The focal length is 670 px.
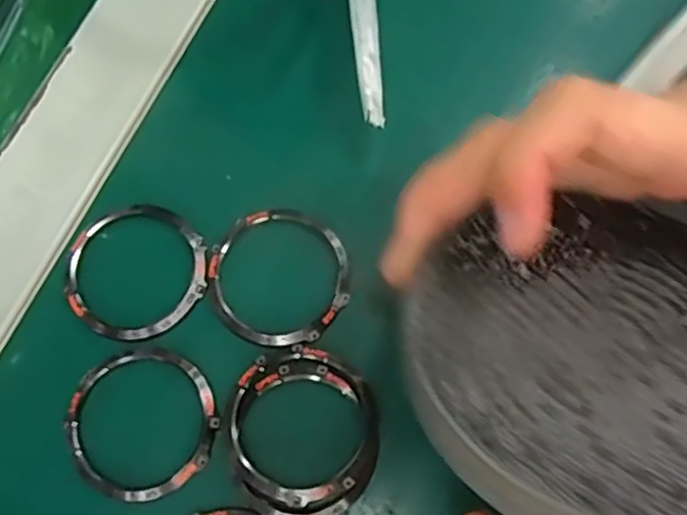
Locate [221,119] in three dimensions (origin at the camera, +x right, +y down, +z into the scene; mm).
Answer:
(-46, -52, 252)

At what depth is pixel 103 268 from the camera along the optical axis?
0.756ft

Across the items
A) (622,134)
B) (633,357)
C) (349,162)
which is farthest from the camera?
(349,162)

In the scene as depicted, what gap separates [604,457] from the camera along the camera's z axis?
0.169m

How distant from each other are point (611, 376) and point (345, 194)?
0.344 ft

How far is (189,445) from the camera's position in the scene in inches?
8.40

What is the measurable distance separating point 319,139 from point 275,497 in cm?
12.3

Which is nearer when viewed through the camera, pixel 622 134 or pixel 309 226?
pixel 622 134

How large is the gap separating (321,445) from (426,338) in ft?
0.162

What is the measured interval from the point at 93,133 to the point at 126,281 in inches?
2.34

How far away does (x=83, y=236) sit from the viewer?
0.755ft

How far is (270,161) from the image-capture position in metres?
0.243

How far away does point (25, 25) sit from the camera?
10.76 inches

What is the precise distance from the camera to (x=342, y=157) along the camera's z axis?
0.793ft

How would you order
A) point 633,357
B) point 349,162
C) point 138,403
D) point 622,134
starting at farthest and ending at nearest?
1. point 349,162
2. point 138,403
3. point 633,357
4. point 622,134

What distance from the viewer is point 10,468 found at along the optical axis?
0.215 meters

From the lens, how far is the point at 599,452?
0.557 ft

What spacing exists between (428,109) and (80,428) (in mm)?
163

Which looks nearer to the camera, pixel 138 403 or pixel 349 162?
pixel 138 403

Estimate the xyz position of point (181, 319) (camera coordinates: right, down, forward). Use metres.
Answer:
(-0.054, 0.021, 0.224)

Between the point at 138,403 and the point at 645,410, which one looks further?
the point at 138,403

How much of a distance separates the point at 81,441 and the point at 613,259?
7.00 inches

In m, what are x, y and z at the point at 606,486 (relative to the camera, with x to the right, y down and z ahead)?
(0.064, 0.056, 0.163)
